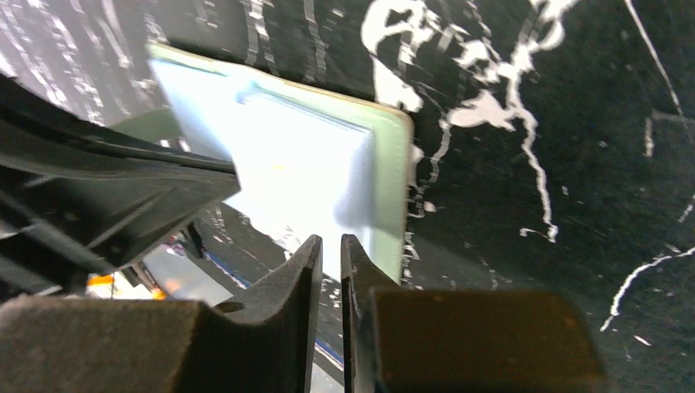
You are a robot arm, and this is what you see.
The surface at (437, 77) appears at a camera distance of 10.5cm.
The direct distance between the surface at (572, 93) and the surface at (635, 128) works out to 1.6cm.
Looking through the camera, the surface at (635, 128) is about 8.2cm away.
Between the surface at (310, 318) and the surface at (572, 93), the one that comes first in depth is the surface at (572, 93).
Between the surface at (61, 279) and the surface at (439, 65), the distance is 19.2cm.
